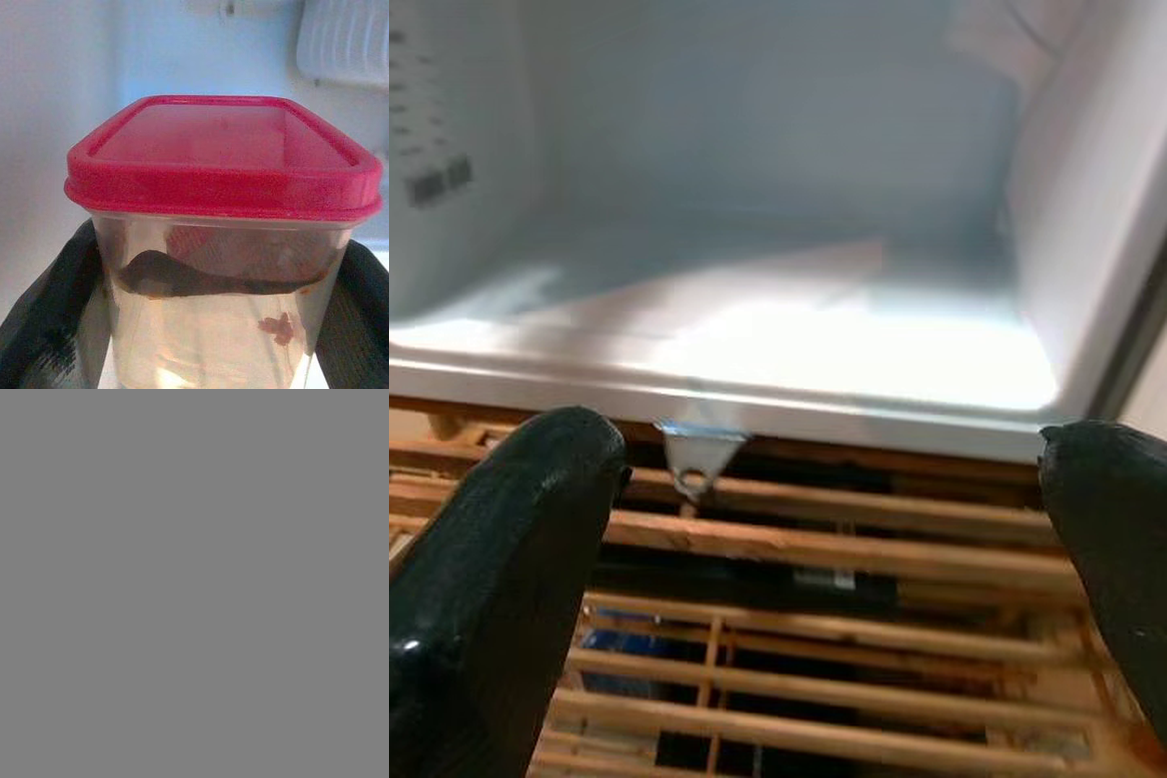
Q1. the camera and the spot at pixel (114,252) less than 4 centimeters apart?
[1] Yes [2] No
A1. [2]

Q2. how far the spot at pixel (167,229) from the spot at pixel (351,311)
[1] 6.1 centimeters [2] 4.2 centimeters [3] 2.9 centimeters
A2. [2]

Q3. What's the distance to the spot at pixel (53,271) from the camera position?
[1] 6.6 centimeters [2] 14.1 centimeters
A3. [1]

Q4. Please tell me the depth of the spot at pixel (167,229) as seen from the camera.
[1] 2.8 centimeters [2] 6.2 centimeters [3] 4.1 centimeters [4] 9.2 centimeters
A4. [2]

